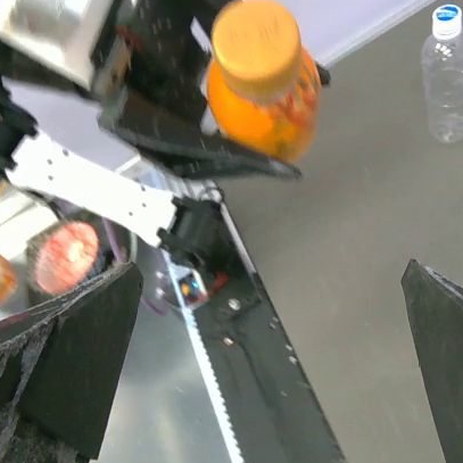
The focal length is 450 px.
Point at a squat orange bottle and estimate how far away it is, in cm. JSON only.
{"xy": [264, 84], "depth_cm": 19.9}
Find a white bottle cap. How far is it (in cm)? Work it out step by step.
Location: (448, 16)
Edges: (447, 5), (447, 39)
Size in pixels = 39 − 5 = 34 px
Real size ≈ 3.6 cm
Distance = focal length × real size / size in pixels = 450 × 3.6 / 34 = 47.6 cm
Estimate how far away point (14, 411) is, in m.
0.08
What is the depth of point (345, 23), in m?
0.84
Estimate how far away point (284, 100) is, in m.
0.22
